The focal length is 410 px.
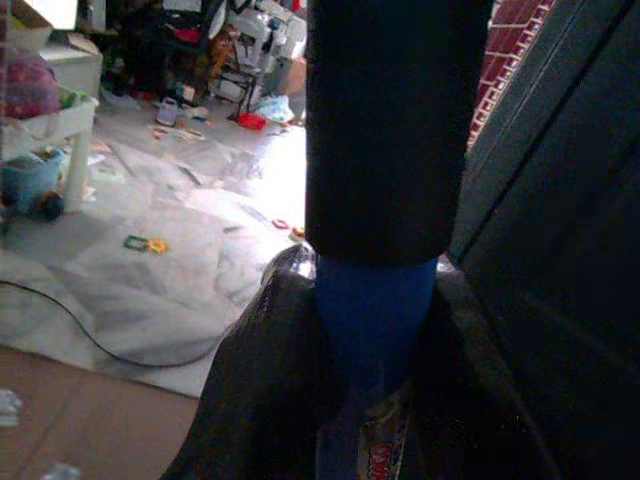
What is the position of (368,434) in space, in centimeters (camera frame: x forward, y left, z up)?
(7.8, -0.9, -3.8)

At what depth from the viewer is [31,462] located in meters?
0.77

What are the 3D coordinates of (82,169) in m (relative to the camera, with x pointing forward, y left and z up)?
(1.344, 0.796, 0.224)

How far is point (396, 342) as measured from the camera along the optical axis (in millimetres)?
68

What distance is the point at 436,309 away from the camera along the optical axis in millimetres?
69

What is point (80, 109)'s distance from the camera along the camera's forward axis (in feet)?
3.91

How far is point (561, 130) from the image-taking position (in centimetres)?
72.4

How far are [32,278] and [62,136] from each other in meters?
0.41

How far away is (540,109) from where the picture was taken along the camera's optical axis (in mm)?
729

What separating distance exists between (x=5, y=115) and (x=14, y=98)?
4.6 centimetres

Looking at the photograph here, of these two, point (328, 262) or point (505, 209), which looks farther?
point (505, 209)

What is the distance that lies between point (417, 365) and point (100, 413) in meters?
1.00

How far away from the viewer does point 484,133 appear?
75.2 cm

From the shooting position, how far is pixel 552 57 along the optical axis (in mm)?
686

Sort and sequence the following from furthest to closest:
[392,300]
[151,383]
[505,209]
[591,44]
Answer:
[151,383]
[505,209]
[591,44]
[392,300]

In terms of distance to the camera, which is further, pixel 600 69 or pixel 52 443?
pixel 52 443

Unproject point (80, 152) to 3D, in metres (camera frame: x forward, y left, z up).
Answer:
(1.305, 0.780, 0.273)

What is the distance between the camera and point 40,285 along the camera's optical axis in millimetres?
1087

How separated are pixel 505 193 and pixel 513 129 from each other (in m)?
0.12

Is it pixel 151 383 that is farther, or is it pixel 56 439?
pixel 151 383

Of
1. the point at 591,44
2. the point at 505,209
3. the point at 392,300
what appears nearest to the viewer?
the point at 392,300

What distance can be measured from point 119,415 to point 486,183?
0.92 m
